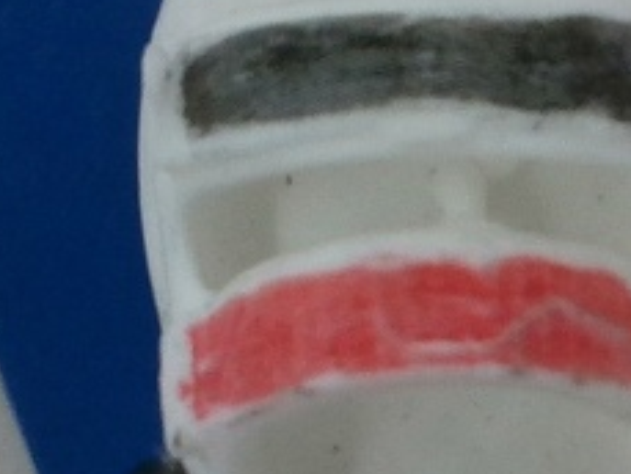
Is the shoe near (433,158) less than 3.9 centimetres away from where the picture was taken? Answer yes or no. No
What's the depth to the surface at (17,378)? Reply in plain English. Seen from the camera, the surface at (17,378) lies at a depth of 14.8 centimetres.
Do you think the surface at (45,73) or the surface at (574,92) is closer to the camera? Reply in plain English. Out of the surface at (45,73) and the surface at (574,92), closest to the camera is the surface at (574,92).
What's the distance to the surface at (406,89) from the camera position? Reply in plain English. From where the picture was taken, the surface at (406,89) is about 9.5 centimetres away.
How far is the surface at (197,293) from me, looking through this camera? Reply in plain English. The surface at (197,293) sits 10.0 centimetres from the camera.
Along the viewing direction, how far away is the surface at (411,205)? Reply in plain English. In this image, the depth of the surface at (411,205) is roughly 9.5 centimetres.
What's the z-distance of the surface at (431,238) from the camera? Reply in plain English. From the lens, the surface at (431,238) is about 9.3 centimetres away.
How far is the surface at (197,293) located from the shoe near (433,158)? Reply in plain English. Taking depth into account, the surface at (197,293) and the shoe near (433,158) are 2.2 centimetres apart.
